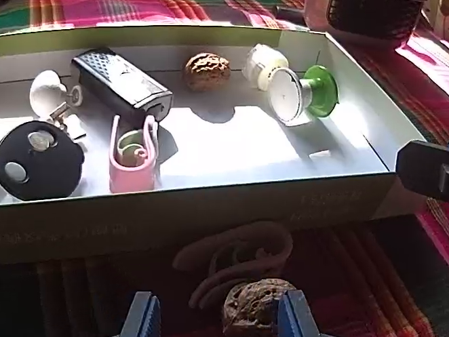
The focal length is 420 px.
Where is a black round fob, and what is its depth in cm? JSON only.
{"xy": [35, 160], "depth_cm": 17.3}
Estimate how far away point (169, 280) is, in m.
0.17
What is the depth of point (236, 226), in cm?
17.5
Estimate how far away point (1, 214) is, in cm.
13.4
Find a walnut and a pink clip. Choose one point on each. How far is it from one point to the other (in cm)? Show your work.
Walnut: pixel (205, 71), depth ≈ 24.4 cm
Pink clip: pixel (125, 178), depth ≈ 18.1 cm
Gap across the image ≈ 7.5 cm
Depth gap = 24.4 − 18.1 = 6.3 cm
Straight-line distance = √(gap across the image² + depth gap²) = √(7.5² + 6.3²) = 9.8 cm
